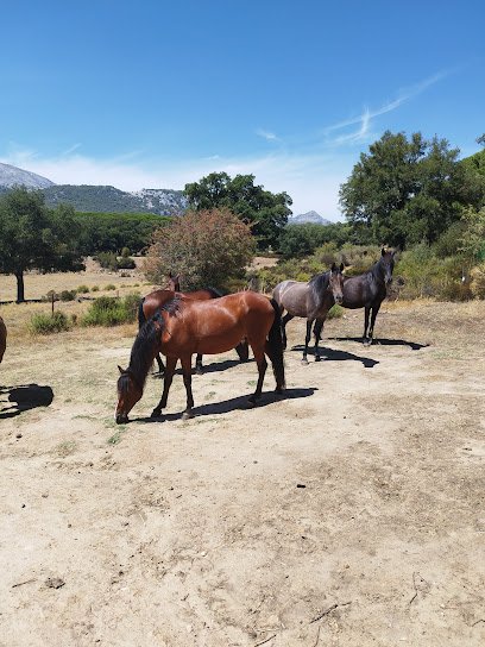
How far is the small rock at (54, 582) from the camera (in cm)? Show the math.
Edges: (44, 582), (64, 583)
True size ≈ 16.3 cm
Apparent size = √((64 - 44)² + (583 - 582)²) = 20 px
Focal length ≈ 450 px
Depth = focal length × true size / apparent size = 450 × 16.3 / 20 = 366.8 cm
